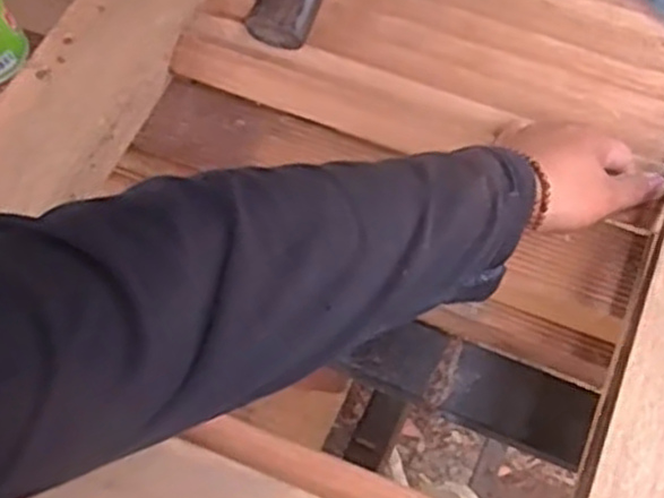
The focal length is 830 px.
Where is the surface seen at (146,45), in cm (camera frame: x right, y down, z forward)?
(-13.6, -15.0, 62.7)

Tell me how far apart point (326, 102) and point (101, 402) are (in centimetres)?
38.3

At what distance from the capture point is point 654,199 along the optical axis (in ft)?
1.72

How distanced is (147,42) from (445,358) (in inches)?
12.79

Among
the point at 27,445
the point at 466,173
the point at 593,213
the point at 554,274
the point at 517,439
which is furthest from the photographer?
the point at 517,439

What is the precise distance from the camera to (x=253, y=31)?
62.2cm

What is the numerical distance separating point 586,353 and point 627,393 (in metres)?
0.09

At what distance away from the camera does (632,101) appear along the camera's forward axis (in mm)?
586

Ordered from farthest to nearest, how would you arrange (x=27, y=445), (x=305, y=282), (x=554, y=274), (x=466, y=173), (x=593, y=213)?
(x=554, y=274), (x=593, y=213), (x=466, y=173), (x=305, y=282), (x=27, y=445)

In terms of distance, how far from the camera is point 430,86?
0.61 metres

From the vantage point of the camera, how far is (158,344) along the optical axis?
0.955 ft

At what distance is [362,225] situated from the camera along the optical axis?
1.227ft

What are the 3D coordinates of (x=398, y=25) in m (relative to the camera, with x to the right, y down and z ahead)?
(0.052, -0.173, 0.634)

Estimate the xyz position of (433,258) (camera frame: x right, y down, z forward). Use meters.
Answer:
(0.050, 0.005, 0.406)

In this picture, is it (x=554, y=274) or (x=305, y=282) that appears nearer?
(x=305, y=282)

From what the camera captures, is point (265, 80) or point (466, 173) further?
point (265, 80)

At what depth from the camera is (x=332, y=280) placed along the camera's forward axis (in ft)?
1.19

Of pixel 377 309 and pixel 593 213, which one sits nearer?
pixel 377 309

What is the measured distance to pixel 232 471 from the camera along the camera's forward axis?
0.50 metres

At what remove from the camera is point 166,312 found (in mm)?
295

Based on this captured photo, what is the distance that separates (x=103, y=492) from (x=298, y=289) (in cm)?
22.1

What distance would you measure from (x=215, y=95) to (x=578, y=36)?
282 mm

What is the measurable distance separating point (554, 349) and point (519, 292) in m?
0.06
